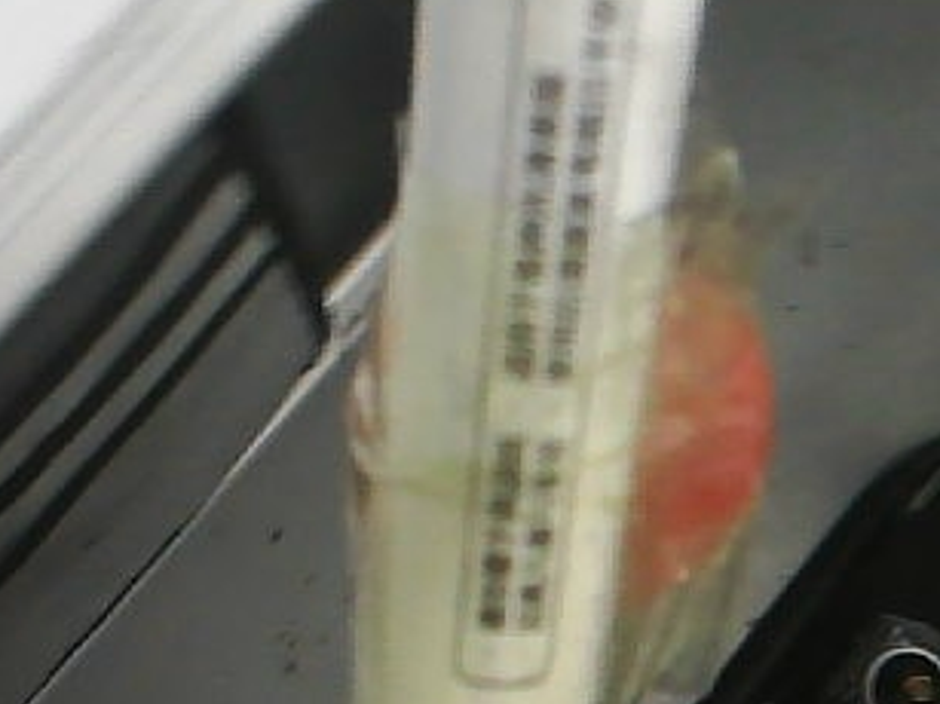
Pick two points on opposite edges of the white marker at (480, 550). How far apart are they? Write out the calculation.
True size ≈ 1.6 cm
Endpoints: (363, 534), (618, 571)
Size in the image = sqrt((618 - 363)^2 + (571 - 534)^2) = 258 px
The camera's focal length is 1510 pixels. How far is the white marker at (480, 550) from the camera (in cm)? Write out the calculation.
Depth = focal length * true size / size in the image = 1510 * 1.6 / 258 = 9.4 cm
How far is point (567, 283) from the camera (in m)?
0.08
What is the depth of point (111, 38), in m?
0.22
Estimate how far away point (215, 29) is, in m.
0.23
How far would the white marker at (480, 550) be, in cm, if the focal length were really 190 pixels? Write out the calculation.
Depth = focal length * true size / size in the image = 190 * 1.6 / 258 = 1.2 cm
